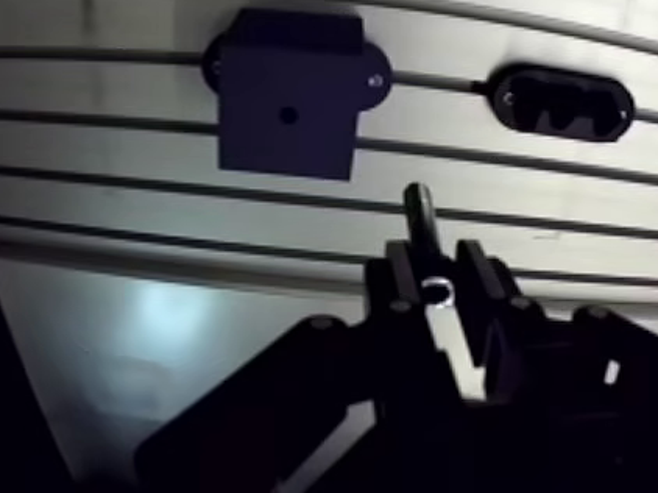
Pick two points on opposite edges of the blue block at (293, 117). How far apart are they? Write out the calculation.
True size ~ 9.6 cm
Edge pixels: (289, 175), (301, 11)
Apparent size = sqrt((301 - 289)**2 + (175 - 11)**2) = 164 px
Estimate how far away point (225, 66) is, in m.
0.298
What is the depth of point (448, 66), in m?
0.365
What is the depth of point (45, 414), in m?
0.585
